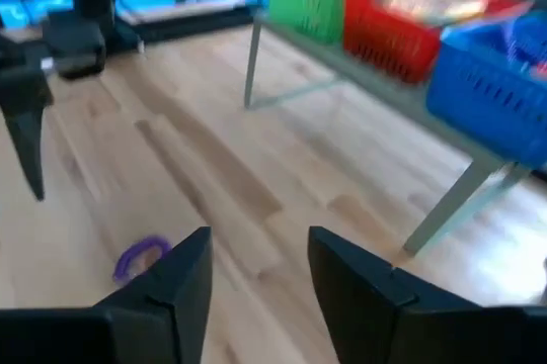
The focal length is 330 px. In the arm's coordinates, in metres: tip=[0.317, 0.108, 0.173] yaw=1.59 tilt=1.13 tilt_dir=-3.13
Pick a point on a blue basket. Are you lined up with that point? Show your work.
Blue basket: at (488, 95)
Going straight down, the gripper lands: below the image
Offset right in the image ≈ 0.163 m
Offset up in the image ≈ 0.134 m
Image right, in the arm's axes = (cos(yaw), sin(yaw)) = (cos(1.59), sin(1.59)) = (-0.019, 1.000)
Image up, in the arm's axes = (-sin(yaw), cos(yaw)) = (-1.000, -0.019)
Move = offset right × image right + offset up × image up = 0.163 × (-0.019, 1.000) + 0.134 × (-1.000, -0.019) = (-0.137, 0.160) m
Target = tip + move = (0.317, 0.108) + (-0.137, 0.160) = (0.180, 0.268) m
Distance to move = √((-0.137)² + 0.160²) = 0.211 m
Lined up (within 0.02 m)? 0.211 ≥ 0.02, so no
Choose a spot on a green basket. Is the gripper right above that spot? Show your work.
Green basket: at (315, 15)
Going straight down, the gripper lands: below the image
Offset right in the image ≈ 0.074 m
Offset up in the image ≈ 0.303 m
Image right, in the arm's axes = (cos(yaw), sin(yaw)) = (cos(1.59), sin(1.59)) = (-0.019, 1.000)
Image up, in the arm's axes = (-sin(yaw), cos(yaw)) = (-1.000, -0.019)
Move = offset right × image right + offset up × image up = 0.074 × (-0.019, 1.000) + 0.303 × (-1.000, -0.019) = (-0.304, 0.068) m
Target = tip + move = (0.317, 0.108) + (-0.304, 0.068) = (0.013, 0.176) m
Distance to move = √((-0.304)² + 0.068²) = 0.312 m
Lined up (within 0.02 m)? 0.312 ≥ 0.02, so no
